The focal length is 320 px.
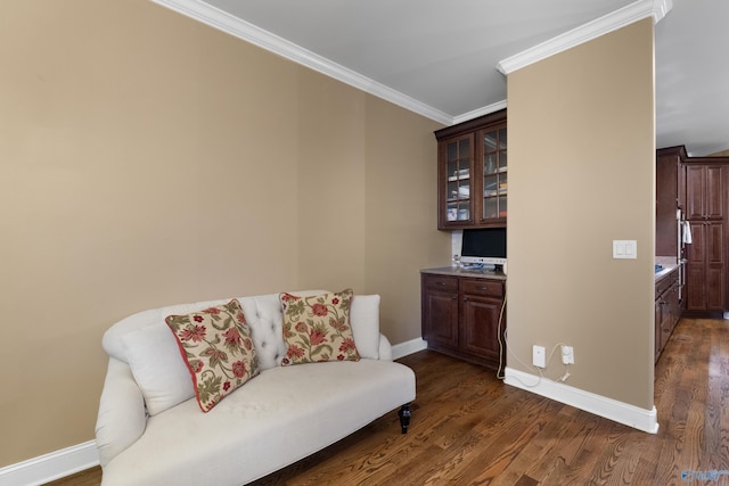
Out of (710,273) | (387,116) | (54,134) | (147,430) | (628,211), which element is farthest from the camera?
(710,273)

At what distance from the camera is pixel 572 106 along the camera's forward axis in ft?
7.64

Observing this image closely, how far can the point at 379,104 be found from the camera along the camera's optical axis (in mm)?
3141

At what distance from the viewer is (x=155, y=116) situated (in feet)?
6.36

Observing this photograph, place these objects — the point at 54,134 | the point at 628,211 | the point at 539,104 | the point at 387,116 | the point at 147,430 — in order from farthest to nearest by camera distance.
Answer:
the point at 387,116 → the point at 539,104 → the point at 628,211 → the point at 54,134 → the point at 147,430

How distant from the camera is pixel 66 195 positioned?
1685mm

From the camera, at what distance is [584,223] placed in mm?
2281

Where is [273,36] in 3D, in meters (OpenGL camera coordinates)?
(-0.66, 1.50, -2.36)

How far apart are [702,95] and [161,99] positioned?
4.81 m

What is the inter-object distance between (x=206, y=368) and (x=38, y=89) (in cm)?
163

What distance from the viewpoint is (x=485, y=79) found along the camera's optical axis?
293 cm

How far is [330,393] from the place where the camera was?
65.1 inches

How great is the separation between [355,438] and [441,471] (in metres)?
0.53

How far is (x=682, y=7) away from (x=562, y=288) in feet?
6.30

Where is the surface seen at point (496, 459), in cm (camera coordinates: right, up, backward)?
(72, -118, -177)

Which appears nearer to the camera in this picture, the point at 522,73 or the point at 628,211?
the point at 628,211

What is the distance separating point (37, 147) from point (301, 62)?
69.2 inches

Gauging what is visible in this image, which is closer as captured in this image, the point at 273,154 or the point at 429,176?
the point at 273,154

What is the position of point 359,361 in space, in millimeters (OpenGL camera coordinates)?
(-32, -749, -2049)

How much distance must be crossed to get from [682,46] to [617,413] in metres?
2.72

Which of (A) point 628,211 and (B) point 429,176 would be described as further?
(B) point 429,176

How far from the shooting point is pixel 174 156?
6.57ft

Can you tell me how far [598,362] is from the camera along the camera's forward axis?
2.22m
